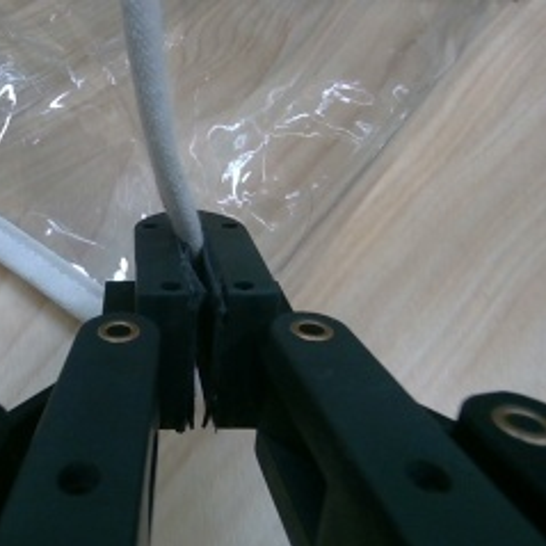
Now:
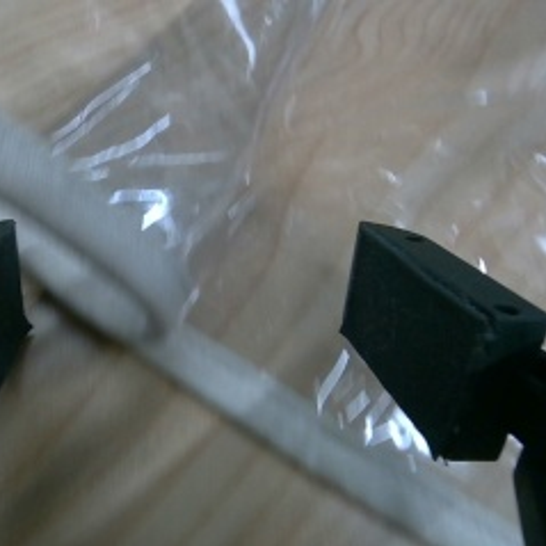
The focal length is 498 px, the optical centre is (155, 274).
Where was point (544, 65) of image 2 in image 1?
[337, 40]
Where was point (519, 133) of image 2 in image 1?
[314, 96]
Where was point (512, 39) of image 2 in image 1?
[311, 24]
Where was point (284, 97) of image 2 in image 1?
[118, 99]
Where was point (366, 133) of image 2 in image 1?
[185, 116]
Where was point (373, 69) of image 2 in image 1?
[193, 66]
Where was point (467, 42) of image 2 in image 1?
[273, 32]
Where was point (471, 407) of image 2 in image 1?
on the gripper
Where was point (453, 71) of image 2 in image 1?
[260, 57]
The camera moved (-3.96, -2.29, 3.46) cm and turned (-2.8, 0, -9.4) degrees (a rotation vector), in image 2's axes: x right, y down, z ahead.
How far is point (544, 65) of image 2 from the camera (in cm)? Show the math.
Match in image 1: (337, 40)
Lens distortion: small
Corrected for the turn = (337, 40) rotated by (2.8, 0, 9.4) degrees = (380, 44)
Shift in x = 380 - 544 = -164 px
Pixels from centre = 380 - 155 = 225 px
Depth = (focal length × move right - pixels from centre × move ahead) / shift = (498 × (-3.96) - 225 × 3.46) / (-164) = (-1972.08 - 778.5) / (-164) = -2750.58 / (-164) = 16.8 cm
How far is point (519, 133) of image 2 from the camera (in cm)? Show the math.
Match in image 1: (314, 96)
Lens distortion: small
Corrected for the turn = (314, 96) rotated by (2.8, 0, 9.4) degrees = (346, 97)
Shift in x = 346 - 519 = -173 px
Pixels from centre = 346 - 155 = 191 px
Depth = (focal length × move right - pixels from centre × move ahead) / shift = (498 × (-3.96) - 191 × 3.46) / (-173) = (-1972.08 - 660.86) / (-173) = -2632.94 / (-173) = 15.2 cm
